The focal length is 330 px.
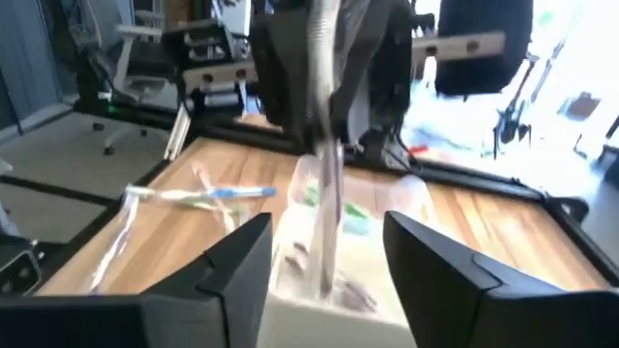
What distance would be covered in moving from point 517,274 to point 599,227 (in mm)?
2996

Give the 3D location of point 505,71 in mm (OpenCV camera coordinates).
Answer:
(100, -52, 167)

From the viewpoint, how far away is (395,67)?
6.18 inches

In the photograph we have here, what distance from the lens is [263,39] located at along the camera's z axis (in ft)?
0.494

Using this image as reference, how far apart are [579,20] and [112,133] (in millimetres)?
4758

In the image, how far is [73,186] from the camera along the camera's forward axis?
1.817 metres

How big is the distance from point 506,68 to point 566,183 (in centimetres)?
341.1

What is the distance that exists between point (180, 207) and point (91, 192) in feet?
5.478

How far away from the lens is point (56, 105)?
8.309 feet

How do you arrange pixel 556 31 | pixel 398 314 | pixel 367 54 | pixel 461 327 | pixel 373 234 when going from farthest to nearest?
1. pixel 556 31
2. pixel 373 234
3. pixel 398 314
4. pixel 367 54
5. pixel 461 327

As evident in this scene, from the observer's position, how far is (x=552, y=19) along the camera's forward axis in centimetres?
370.8

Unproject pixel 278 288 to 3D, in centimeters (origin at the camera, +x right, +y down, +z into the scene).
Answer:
(-3.6, 13.1, 37.6)

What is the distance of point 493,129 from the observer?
3066 mm

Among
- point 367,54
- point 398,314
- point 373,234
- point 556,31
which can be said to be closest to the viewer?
point 367,54

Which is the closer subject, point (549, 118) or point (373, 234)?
point (373, 234)

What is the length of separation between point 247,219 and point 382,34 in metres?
0.382

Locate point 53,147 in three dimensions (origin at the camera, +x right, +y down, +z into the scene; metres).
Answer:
(-1.685, -0.172, 2.114)

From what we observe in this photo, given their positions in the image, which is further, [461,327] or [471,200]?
[471,200]

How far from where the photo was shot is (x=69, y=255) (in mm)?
377

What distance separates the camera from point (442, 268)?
7.4cm

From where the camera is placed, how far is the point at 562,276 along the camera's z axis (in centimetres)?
49.1

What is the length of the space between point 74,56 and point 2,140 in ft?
6.725

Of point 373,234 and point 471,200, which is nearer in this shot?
point 373,234
